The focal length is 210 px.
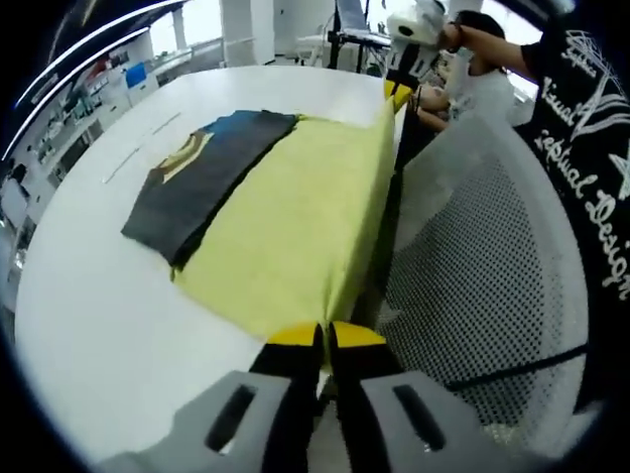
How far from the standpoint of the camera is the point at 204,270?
0.207 m

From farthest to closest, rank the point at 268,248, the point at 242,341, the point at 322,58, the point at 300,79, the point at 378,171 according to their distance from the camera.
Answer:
1. the point at 322,58
2. the point at 300,79
3. the point at 268,248
4. the point at 378,171
5. the point at 242,341

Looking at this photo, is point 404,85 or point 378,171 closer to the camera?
point 378,171

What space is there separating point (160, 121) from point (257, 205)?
518 mm

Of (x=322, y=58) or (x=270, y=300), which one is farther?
(x=322, y=58)

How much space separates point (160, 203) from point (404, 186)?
0.350 m

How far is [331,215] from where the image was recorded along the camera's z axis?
0.804ft

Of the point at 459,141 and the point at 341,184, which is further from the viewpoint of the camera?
the point at 341,184

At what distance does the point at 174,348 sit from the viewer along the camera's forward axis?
16.2cm

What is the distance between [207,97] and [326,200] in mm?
567

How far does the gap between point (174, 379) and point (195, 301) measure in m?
0.092

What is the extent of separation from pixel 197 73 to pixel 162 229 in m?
1.104

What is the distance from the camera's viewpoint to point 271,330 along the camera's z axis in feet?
0.588

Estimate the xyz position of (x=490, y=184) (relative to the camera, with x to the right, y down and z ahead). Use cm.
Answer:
(14.7, -4.4, 13.1)

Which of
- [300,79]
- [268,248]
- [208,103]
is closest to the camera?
[268,248]

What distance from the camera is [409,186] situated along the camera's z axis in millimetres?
253

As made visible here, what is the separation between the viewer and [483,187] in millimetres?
139

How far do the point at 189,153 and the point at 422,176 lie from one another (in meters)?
0.380

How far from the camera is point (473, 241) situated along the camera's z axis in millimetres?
134

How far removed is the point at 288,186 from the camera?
0.887 feet

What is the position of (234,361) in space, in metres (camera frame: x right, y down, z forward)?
(-0.075, 0.115, 0.162)

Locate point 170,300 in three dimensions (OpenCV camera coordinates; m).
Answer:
(-0.160, 0.070, 0.189)

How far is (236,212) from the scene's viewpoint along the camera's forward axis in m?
0.248
